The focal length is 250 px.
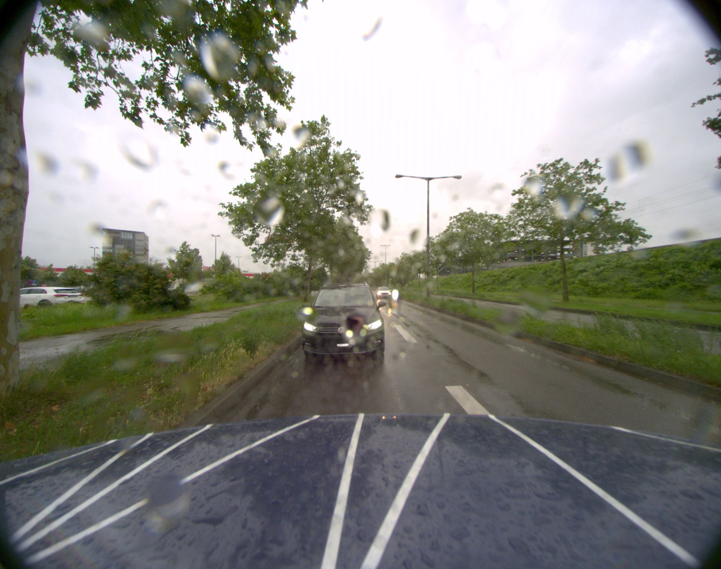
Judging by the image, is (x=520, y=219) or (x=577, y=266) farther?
(x=577, y=266)

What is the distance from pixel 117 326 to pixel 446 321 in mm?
14786

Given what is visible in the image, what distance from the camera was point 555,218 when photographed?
18401mm

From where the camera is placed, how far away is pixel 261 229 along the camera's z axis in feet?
54.1

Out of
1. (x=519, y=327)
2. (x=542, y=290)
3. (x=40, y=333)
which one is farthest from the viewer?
(x=542, y=290)

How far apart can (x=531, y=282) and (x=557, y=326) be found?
140 feet

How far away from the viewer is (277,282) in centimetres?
3316

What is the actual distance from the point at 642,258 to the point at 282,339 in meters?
40.1

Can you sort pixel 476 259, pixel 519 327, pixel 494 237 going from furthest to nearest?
pixel 494 237 > pixel 476 259 > pixel 519 327

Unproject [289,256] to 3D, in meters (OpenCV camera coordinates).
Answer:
(-5.60, -2.41, 19.72)

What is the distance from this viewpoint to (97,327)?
31.1 feet

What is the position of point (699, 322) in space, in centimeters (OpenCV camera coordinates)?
(1280, 133, 959)

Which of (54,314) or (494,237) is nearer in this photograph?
(54,314)

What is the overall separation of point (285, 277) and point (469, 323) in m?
29.0

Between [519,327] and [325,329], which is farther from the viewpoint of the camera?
[519,327]

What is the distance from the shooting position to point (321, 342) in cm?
495

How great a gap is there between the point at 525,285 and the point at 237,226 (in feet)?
147

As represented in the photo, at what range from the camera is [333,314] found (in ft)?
18.5

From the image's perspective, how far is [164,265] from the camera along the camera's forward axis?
48.2ft

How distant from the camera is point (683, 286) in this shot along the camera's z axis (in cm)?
2088

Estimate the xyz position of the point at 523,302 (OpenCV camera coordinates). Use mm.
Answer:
(12725, 1234, 20005)

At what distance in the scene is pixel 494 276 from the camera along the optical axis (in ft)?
191

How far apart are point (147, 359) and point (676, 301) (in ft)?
107
